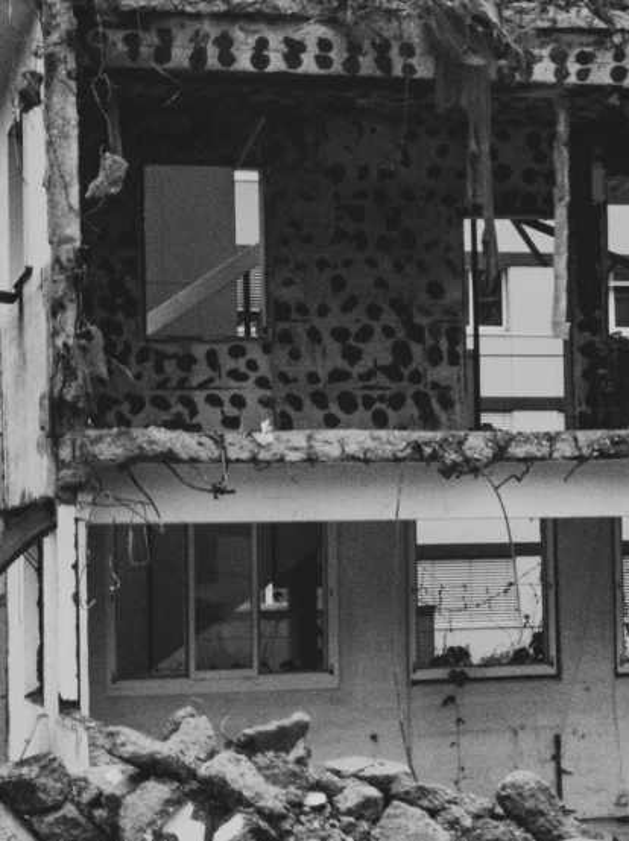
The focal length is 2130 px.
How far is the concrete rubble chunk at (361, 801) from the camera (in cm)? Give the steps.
Opposite edges: (332, 796), (383, 812)
True size: about 34.7 cm
Size in pixels = sqrt((383 - 332)^2 + (812 - 796)^2) = 53 px
Depth = focal length * true size / size in pixels = 2130 * 34.7 / 53 = 1394.5 cm
